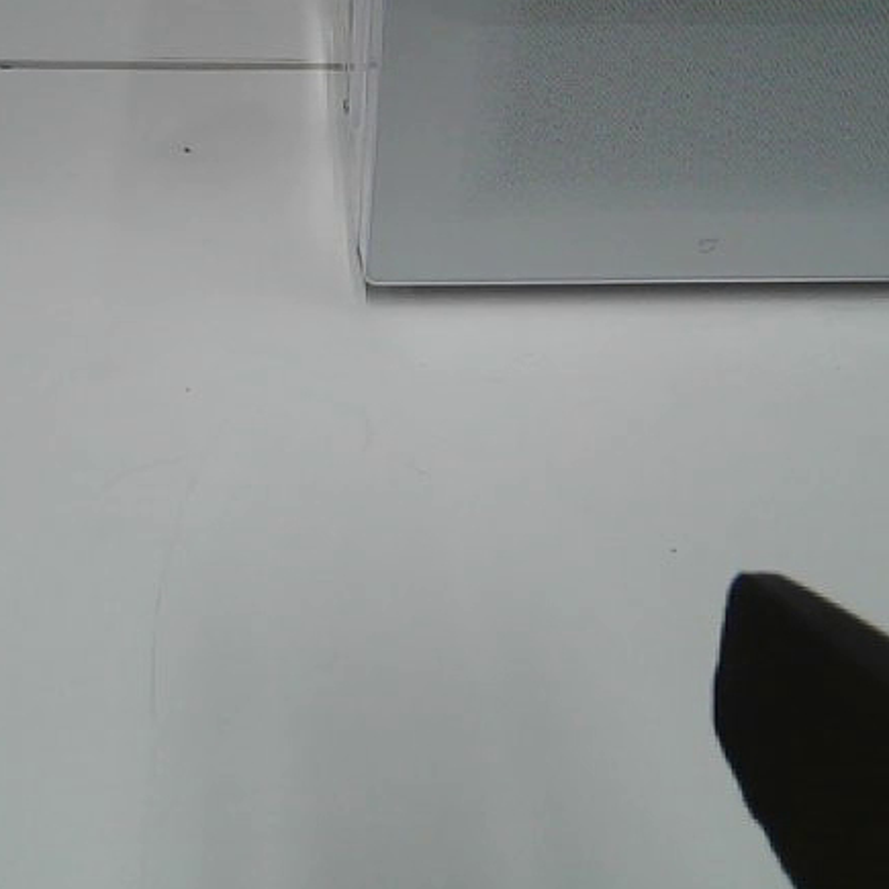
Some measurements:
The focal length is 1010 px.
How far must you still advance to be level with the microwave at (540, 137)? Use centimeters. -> It's 37.2 cm.
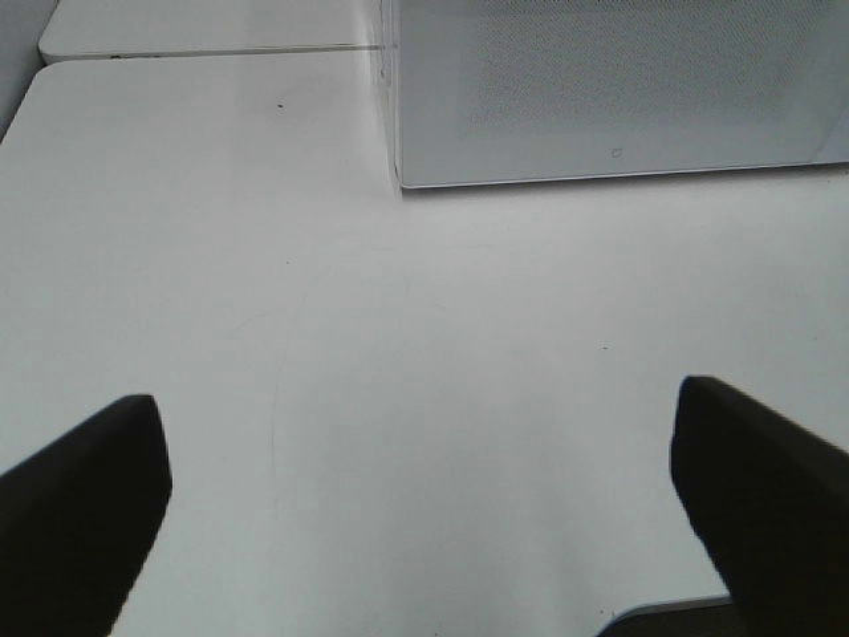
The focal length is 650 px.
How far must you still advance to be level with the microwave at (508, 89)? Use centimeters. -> It's 37.8 cm.
